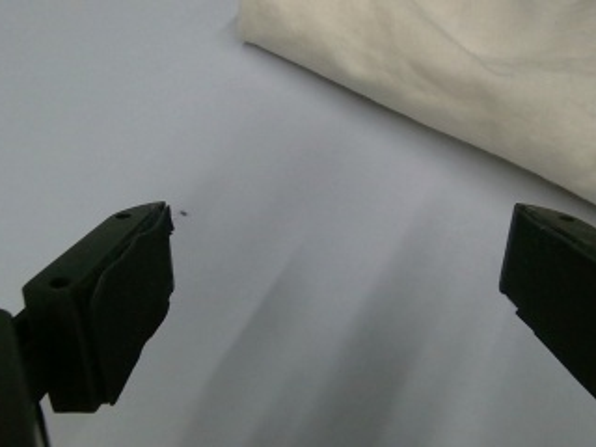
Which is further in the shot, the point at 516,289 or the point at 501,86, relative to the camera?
the point at 501,86

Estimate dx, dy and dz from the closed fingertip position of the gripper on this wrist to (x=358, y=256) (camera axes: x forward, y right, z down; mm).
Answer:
(28, 8, 9)

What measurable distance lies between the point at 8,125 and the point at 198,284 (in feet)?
0.343

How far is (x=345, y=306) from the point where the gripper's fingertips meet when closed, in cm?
3.3

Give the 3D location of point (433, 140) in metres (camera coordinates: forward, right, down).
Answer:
(0.158, 0.053, -0.033)

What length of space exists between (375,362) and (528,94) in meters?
0.101

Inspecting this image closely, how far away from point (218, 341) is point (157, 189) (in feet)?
0.199

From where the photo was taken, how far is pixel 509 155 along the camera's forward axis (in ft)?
0.469

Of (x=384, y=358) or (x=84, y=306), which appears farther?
(x=384, y=358)

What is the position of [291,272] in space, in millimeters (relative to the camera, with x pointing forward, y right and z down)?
(137, -2, 17)

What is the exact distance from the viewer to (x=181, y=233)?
143mm

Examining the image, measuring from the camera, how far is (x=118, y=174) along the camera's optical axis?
153mm

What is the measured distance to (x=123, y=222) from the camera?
0.086 metres

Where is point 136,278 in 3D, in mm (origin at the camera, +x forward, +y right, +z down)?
(80, -32, 11)

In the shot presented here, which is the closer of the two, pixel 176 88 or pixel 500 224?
pixel 500 224

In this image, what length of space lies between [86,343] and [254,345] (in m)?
0.068

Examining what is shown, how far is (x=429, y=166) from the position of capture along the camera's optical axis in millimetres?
153

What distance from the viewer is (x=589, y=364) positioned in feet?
0.236

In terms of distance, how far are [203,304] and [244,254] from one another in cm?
2.1

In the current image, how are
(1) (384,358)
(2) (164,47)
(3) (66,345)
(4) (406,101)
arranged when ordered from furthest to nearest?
(2) (164,47) → (4) (406,101) → (1) (384,358) → (3) (66,345)

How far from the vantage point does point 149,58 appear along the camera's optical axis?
17.5 cm

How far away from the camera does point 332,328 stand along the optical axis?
130mm

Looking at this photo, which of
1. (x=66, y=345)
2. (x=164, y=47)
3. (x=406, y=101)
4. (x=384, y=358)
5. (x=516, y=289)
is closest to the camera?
(x=66, y=345)

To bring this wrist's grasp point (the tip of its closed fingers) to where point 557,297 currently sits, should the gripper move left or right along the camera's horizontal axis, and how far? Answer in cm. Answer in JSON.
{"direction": "right", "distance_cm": 3.9}

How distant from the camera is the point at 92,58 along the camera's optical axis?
0.577 feet

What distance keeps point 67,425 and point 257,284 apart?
0.069m

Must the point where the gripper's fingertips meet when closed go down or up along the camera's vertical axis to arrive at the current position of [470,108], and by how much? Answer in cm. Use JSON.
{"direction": "up", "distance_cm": 4.2}
